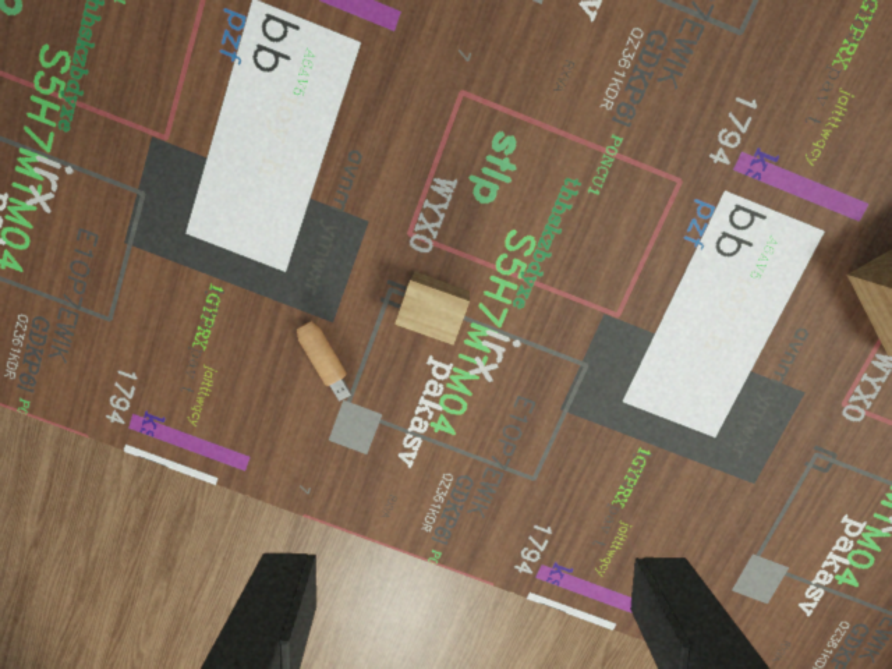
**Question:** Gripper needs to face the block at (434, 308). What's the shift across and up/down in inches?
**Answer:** Left by 0.3 inches, then up by 0.3 inches

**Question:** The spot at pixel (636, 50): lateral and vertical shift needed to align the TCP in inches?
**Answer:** Right by 4.0 inches, then up by 5.7 inches

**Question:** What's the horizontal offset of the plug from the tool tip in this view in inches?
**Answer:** Left by 2.9 inches

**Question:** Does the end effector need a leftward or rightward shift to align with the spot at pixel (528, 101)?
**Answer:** Right

